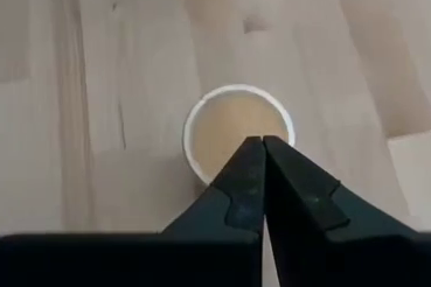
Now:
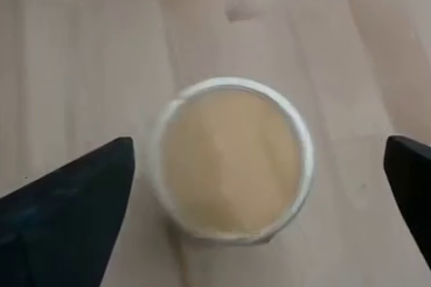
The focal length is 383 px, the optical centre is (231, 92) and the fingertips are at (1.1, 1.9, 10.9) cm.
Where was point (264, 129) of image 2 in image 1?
[262, 124]
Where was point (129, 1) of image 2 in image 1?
[163, 18]
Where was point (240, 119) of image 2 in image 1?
[244, 117]
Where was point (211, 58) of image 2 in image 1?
[228, 66]
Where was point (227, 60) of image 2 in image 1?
[242, 67]
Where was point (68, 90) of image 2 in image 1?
[118, 91]
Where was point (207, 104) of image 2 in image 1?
[221, 105]
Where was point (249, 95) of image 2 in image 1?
[251, 98]
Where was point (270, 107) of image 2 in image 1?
[266, 108]
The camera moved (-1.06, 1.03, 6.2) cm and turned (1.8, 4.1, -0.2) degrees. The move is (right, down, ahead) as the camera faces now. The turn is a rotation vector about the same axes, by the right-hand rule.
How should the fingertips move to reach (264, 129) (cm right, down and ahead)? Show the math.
Same point in image 1: (262, 124)
Lens distortion: small
Corrected for the turn = (262, 124) rotated by (-1.8, -4.1, 0.2) degrees = (234, 136)
Parallax in x = 234 - 264 = -30 px
Pixels from centre = 234 - 231 = 3 px
Depth = (focal length × move right - pixels from centre × move ahead) / parallax = (383 × (-1.06) - 3 × 6.2) / (-30) = (-405.98 - 18.6) / (-30) = -424.58 / (-30) = 14.2 cm
Right of the camera = (x - centre x) × depth / focal length = (264 - 231) × 14.2 / 383 = 1.2 cm
Down from the camera = (y - centre y) × depth / focal length = (129 - 92) × 14.2 / 383 = 1.4 cm
From the fingertips = (right, down, depth) - fingertips = (1.2, 1.4, 14.2) - (1.1, 1.9, 10.9) = (0.1, -0.5, 3.3) cm
Between the fingers? no
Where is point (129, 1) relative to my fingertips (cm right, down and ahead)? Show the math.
Same point in image 1: (163, 18)
Lens distortion: small
Corrected for the turn = (163, 18) rotated by (-1.8, -4.1, 0.2) degrees = (135, 29)
Parallax in y = 29 - 1 = 28 px
Pixels from centre = 29 - 92 = -63 px
Depth = (focal length × move down - pixels from centre × move ahead) / parallax = (383 × 1.03 - (-63) × 6.2) / 28 = (394.49 - (-390.6)) / 28 = 785.09 / 28 = 28.0 cm
Right of the camera = (x - centre x) × depth / focal length = (129 - 231) × 28.0 / 383 = -7.5 cm
Down from the camera = (y - centre y) × depth / focal length = (1 - 92) × 28.0 / 383 = -6.7 cm
From the fingertips = (right, down, depth) - fingertips = (-7.5, -6.7, 28.0) - (1.1, 1.9, 10.9) = (-8.6, -8.6, 17.1) cm
Between the fingers? no
